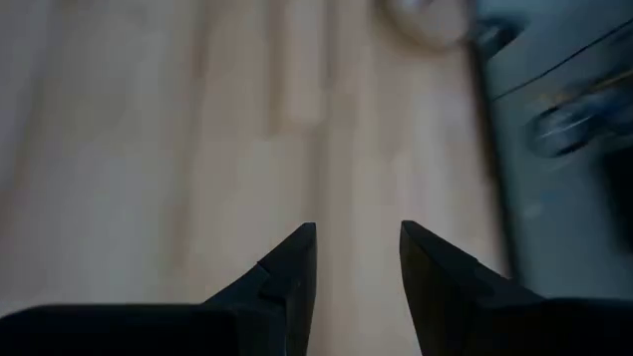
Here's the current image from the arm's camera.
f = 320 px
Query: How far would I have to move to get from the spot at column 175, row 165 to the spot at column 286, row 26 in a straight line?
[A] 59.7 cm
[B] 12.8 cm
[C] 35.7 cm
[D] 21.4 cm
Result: [D] 21.4 cm
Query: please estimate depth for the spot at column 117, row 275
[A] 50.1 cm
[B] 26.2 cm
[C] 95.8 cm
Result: [B] 26.2 cm
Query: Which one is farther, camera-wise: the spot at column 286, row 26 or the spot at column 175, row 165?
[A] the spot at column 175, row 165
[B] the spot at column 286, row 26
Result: [B] the spot at column 286, row 26
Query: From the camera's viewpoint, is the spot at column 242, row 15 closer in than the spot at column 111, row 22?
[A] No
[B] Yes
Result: [A] No
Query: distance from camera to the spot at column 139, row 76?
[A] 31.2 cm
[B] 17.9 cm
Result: [A] 31.2 cm
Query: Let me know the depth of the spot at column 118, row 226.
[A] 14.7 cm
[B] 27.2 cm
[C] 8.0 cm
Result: [B] 27.2 cm
